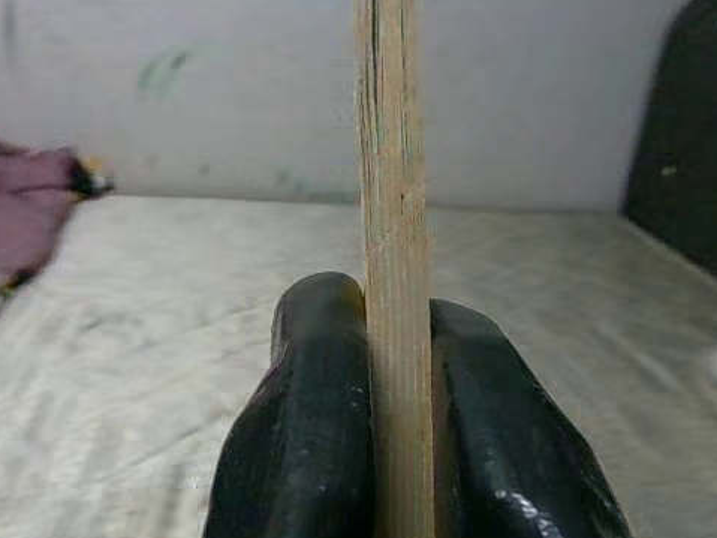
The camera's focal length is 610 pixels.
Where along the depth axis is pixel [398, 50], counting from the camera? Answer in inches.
3.1 in.
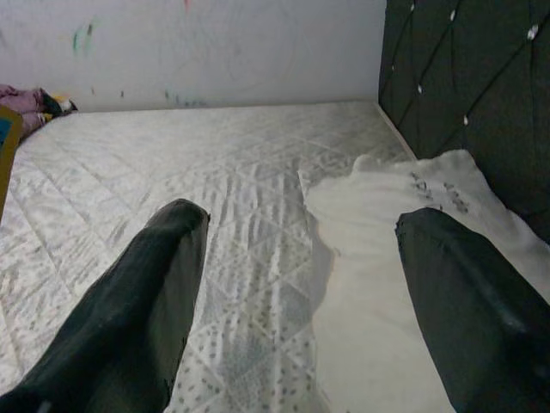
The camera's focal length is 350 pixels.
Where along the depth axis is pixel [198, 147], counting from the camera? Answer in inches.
43.4 in.
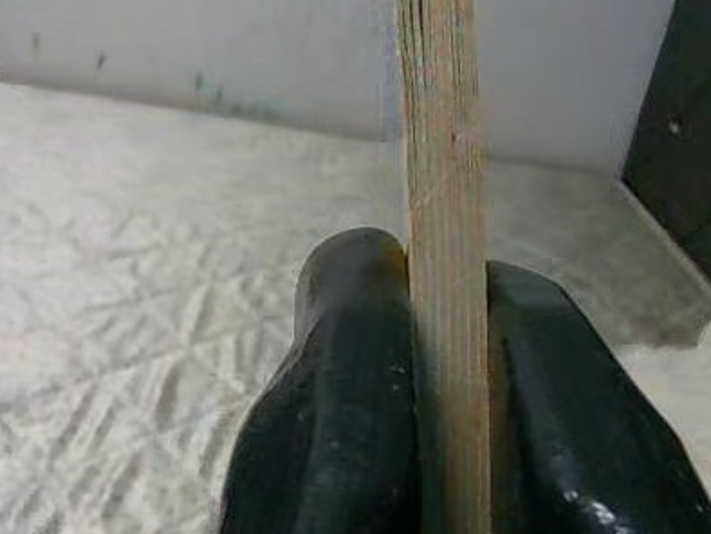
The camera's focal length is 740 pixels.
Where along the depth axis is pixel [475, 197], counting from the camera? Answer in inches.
3.0 in.
